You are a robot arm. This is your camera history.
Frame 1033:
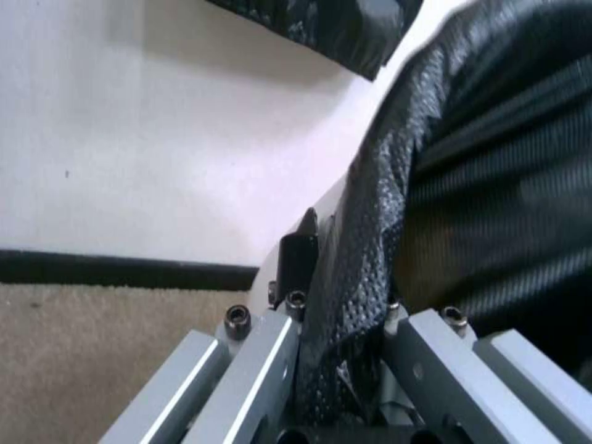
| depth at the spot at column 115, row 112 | 0.375 meters |
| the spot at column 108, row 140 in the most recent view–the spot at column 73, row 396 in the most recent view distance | 0.270 meters |
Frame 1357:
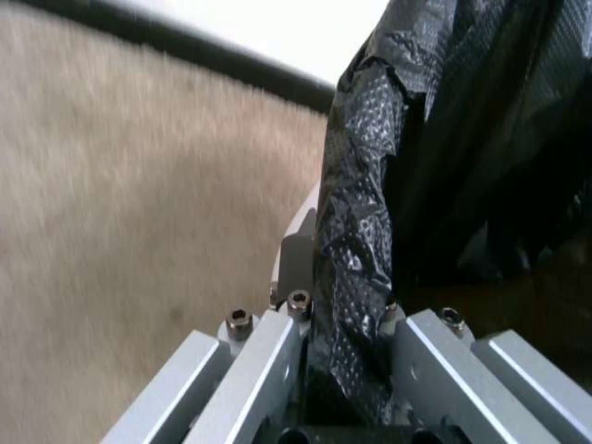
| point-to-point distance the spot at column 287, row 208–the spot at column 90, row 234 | 0.271 meters |
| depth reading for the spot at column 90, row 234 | 0.377 meters |
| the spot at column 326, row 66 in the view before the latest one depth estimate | 0.444 meters |
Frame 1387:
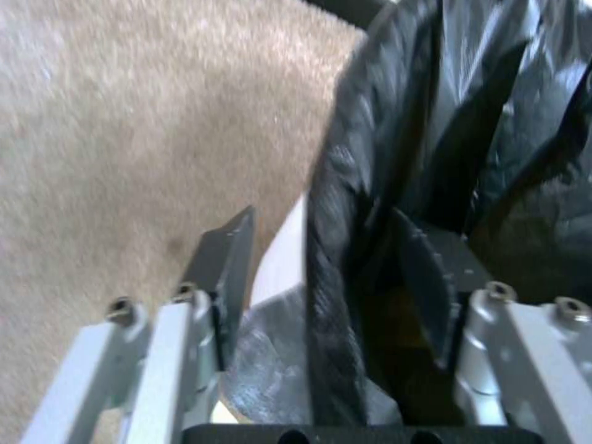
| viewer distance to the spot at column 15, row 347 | 0.273 meters |
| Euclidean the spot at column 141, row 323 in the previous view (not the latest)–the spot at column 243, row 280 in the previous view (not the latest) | 0.134 meters |
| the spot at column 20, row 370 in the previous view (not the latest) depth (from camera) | 0.311 meters |
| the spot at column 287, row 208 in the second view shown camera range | 0.489 meters |
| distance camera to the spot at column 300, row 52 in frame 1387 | 0.435 meters |
